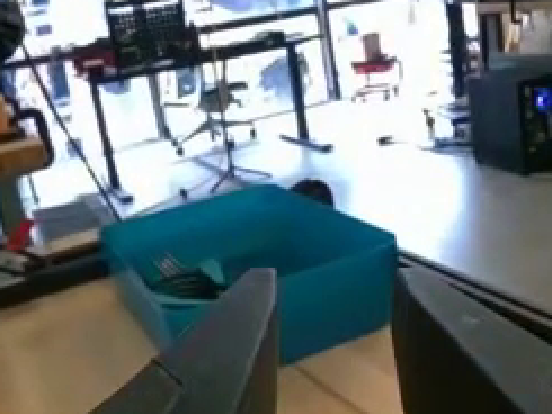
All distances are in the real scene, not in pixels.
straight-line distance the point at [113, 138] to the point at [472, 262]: 248.2 centimetres
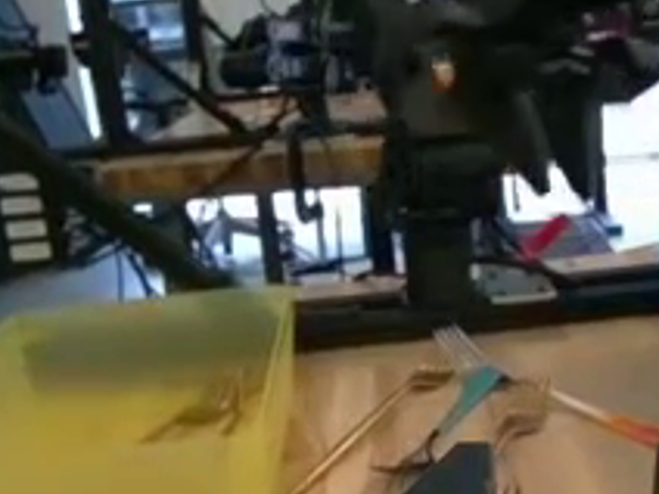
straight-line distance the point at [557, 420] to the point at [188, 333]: 25.9 centimetres
